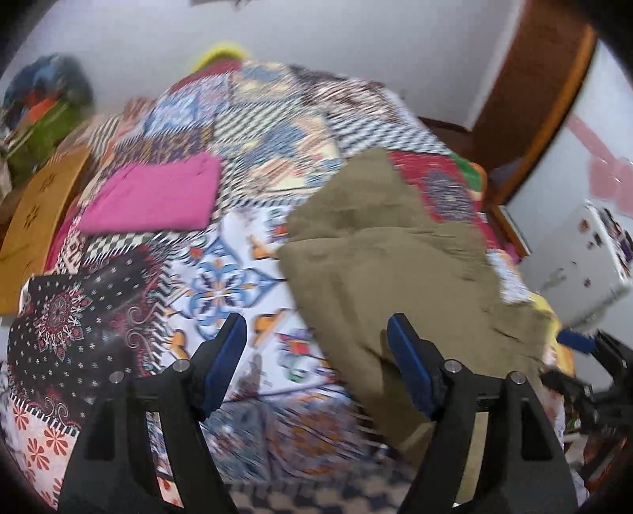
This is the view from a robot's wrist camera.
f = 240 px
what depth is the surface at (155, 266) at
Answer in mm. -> 225
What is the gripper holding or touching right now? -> The gripper doesn't appear to be holding anything; its jaws are open.
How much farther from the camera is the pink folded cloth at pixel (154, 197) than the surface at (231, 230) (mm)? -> 44
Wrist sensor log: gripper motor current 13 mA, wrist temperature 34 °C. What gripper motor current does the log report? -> The log reports a gripper motor current of 13 mA.
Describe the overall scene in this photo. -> A bed with a colourful patchwork-patterned cover fills most of the view, with a folded pink cloth and a crumpled olive-brown cloth lying on it. Black gripper fingers with blue pads reach in from the bottom, and part of another similar gripper shows at the right. Pale walls and a brown doorway or door are in the background.
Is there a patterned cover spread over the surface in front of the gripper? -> Yes, a patchwork-style one.
